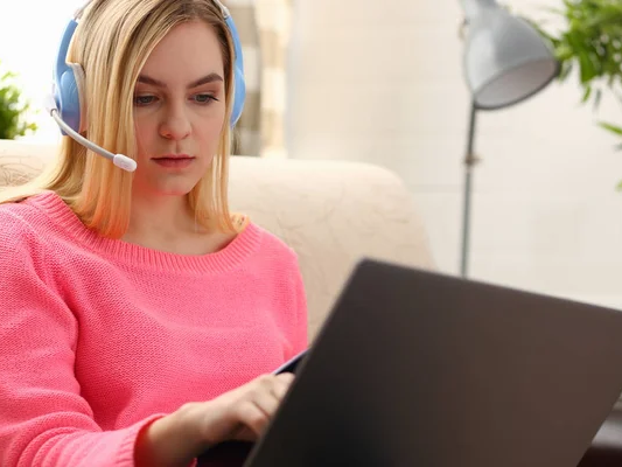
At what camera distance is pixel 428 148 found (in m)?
2.67

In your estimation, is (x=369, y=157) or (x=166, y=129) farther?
(x=369, y=157)

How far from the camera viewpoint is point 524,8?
259cm

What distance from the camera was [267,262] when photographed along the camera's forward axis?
3.71ft

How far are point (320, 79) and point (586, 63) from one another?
895mm

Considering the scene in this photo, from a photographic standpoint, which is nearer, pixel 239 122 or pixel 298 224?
pixel 298 224

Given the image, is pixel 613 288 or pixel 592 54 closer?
pixel 592 54

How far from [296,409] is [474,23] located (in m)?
1.38

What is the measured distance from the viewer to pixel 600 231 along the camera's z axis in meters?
2.61

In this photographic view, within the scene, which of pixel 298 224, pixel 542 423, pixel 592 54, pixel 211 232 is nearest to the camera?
pixel 542 423

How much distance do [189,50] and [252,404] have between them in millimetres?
455

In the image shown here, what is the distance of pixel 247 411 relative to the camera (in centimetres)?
63

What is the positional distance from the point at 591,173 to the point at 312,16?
92 centimetres

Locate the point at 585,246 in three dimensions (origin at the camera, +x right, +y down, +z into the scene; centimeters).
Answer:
(79, 4, 262)

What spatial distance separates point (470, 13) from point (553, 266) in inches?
41.6

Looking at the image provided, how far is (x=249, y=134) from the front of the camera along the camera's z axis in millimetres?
2459

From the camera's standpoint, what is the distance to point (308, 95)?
105 inches

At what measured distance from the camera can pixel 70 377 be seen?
2.77 ft

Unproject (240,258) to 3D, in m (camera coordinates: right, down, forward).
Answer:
(-0.08, 0.03, 1.10)

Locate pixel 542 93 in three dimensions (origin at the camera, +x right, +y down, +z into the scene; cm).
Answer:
(66, -40, 258)

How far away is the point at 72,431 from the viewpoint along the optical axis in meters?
0.79

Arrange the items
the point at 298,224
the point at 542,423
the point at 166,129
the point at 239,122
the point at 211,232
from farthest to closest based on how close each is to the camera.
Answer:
the point at 239,122
the point at 298,224
the point at 211,232
the point at 166,129
the point at 542,423

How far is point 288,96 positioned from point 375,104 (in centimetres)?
26
